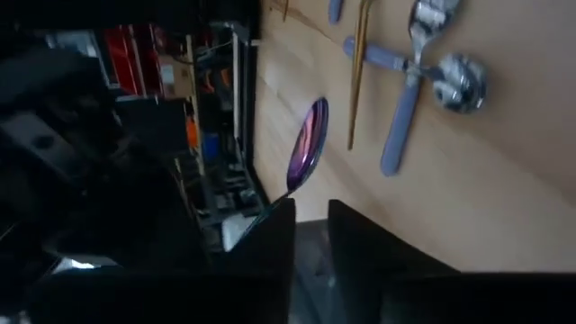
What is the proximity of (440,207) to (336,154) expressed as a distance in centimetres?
15.1

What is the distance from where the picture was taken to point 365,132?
11.59 inches

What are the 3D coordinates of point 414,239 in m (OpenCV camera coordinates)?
(0.109, 0.065, 0.253)

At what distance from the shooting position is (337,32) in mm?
311

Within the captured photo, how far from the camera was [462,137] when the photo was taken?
0.648 ft

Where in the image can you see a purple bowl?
(308, 144)

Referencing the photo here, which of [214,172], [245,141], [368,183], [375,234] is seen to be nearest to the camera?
[375,234]

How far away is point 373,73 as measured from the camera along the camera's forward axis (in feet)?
0.888

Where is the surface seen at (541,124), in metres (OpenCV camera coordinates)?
(0.134, -0.022, 0.154)

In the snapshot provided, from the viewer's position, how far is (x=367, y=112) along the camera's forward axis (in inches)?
11.28

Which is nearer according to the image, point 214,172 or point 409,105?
point 409,105

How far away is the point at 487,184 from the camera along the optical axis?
186 millimetres

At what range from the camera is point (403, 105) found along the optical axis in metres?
0.231

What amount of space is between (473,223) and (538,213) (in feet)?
0.136

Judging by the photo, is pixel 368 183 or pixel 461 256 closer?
pixel 461 256

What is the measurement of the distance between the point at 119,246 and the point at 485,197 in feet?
0.699

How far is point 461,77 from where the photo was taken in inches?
6.96

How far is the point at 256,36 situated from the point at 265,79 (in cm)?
8.2
